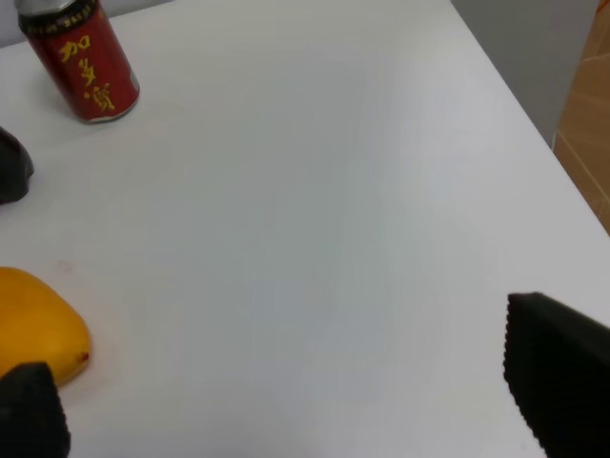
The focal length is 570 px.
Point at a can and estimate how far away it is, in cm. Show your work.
Pixel: (81, 59)
Endpoints: (46, 69), (116, 36)
Span in pixels = sqrt((116 - 46)^2 + (69 - 36)^2) = 77 px
Real span: about 6.1 cm
Distance from the camera = focal length * real span / span in pixels = 570 * 6.1 / 77 = 45.2 cm
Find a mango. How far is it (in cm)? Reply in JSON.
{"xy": [38, 334], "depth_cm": 33.6}
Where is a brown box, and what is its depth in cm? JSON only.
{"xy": [586, 134], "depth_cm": 137.3}
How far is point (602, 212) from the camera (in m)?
1.226
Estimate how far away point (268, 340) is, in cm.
35.4
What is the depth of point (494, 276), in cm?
36.3
